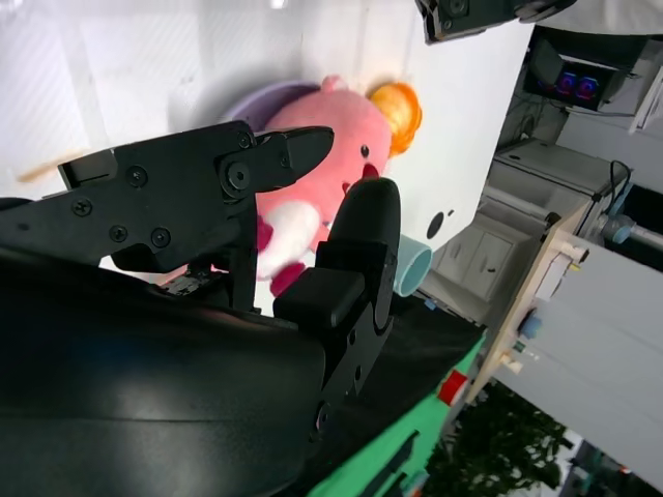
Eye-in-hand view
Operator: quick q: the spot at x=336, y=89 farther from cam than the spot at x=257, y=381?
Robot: Yes.
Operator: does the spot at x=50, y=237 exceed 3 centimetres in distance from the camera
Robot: Yes.
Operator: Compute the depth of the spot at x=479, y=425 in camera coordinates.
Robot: Around 440.9 centimetres.
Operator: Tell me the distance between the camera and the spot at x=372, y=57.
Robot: Around 43.1 centimetres.
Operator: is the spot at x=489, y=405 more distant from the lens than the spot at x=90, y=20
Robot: Yes.
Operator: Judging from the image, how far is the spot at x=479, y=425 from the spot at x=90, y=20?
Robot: Around 494.2 centimetres.
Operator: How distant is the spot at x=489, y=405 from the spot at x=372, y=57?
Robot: Around 468.1 centimetres.
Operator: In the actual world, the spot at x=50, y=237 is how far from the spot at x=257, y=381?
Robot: Around 4.1 centimetres.
